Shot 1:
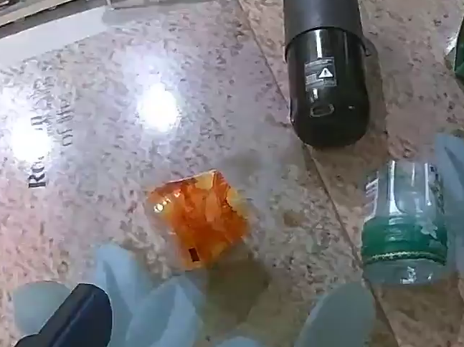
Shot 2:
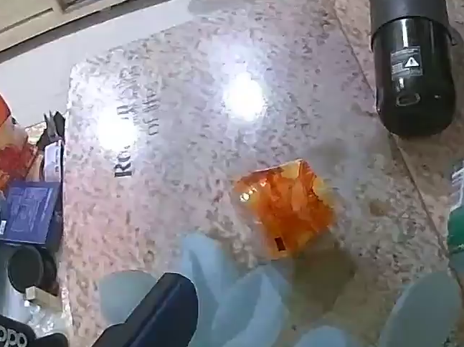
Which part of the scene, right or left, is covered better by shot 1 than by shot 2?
right
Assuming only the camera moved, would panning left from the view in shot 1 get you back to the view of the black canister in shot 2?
yes
